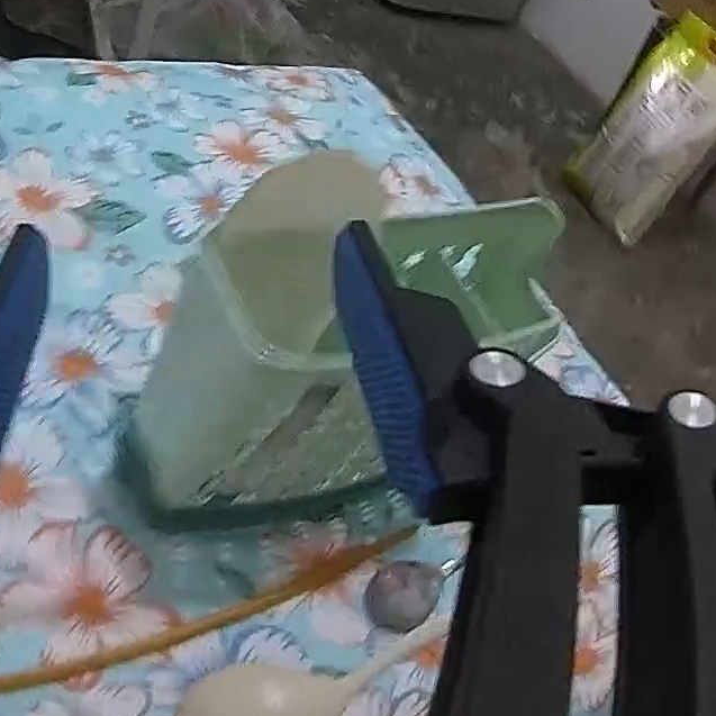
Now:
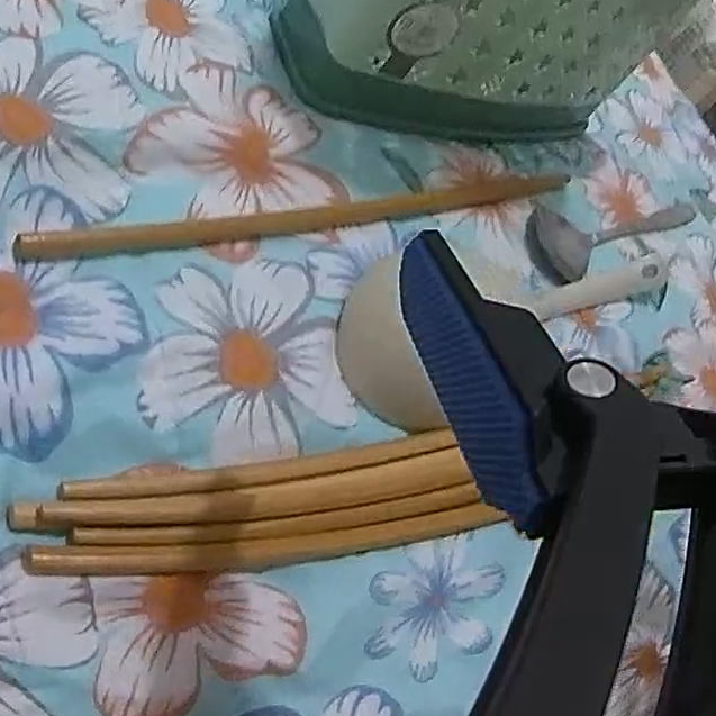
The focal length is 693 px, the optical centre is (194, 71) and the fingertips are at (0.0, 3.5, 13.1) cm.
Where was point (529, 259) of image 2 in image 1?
[368, 622]
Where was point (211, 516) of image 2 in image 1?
out of view
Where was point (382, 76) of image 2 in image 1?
[210, 506]
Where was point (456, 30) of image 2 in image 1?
[266, 478]
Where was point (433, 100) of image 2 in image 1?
[267, 506]
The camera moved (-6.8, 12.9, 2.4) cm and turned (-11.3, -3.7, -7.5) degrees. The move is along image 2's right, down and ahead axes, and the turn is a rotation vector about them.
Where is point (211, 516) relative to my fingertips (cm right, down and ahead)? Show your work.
In image 1: out of view, so can't triangulate
Estimated depth ≈ 14.0 cm
Right of the camera ≈ 0.4 cm
Down from the camera ≈ 10.6 cm
Offset = (right, down, depth) - fingertips = (0.4, 10.6, 14.0) - (0.0, 3.5, 13.1) = (0.4, 7.1, 0.9) cm
If I closed now, would that point be between the fingertips? no
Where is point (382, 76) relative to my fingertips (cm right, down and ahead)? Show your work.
In image 1: (210, 506)
Lens distortion: too large to triangulate
Estimated depth ≈ 25.5 cm
Right of the camera ≈ 7.1 cm
Down from the camera ≈ 0.2 cm
Offset = (right, down, depth) - fingertips = (7.1, 0.2, 25.5) - (0.0, 3.5, 13.1) = (7.1, -3.3, 12.4) cm
If I closed now, would that point be between the fingertips? no
